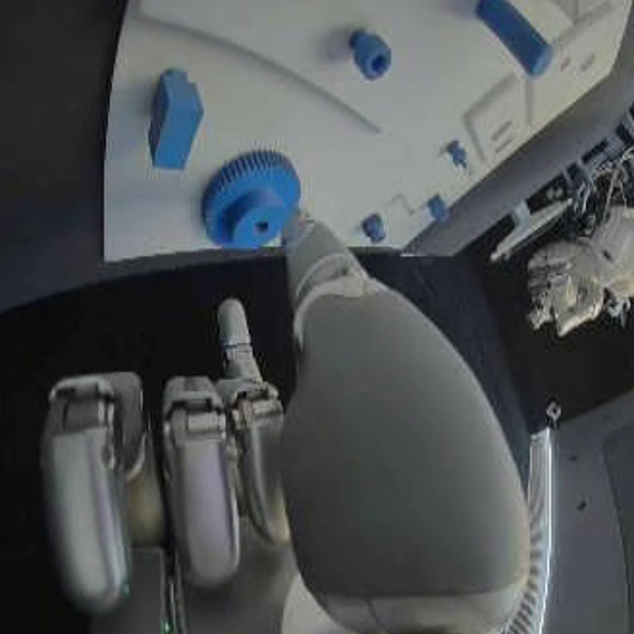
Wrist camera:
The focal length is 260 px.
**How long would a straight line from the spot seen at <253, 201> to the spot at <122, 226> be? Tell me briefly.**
Close to 73 millimeters.

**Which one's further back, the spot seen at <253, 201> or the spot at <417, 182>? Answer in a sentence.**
My answer is the spot at <417, 182>.

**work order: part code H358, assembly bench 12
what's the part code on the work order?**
the part code is H358.

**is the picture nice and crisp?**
not really, it looks a bit soft and grainy.

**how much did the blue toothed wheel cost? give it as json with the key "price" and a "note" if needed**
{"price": null, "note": "can't tell the price from a photo"}

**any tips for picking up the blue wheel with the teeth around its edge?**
grip it by the raised hub in the middle so the teeth don't get knocked.

